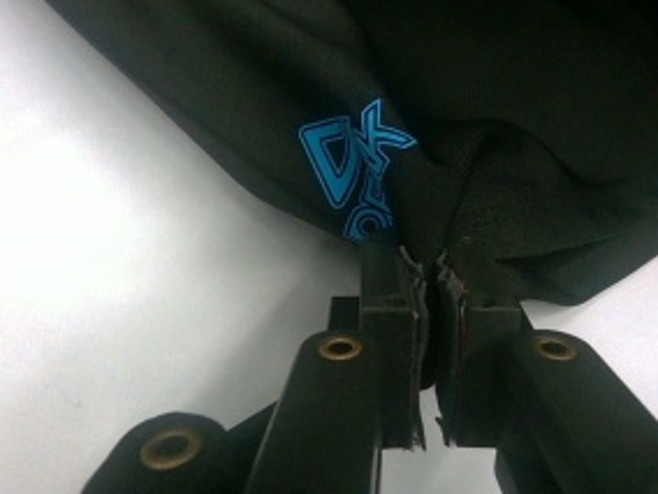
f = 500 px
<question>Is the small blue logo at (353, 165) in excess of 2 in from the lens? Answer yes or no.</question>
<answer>Yes.</answer>
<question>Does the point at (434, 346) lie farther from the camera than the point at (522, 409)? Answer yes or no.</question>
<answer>Yes.</answer>
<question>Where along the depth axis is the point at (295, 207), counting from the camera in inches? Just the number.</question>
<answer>5.1</answer>
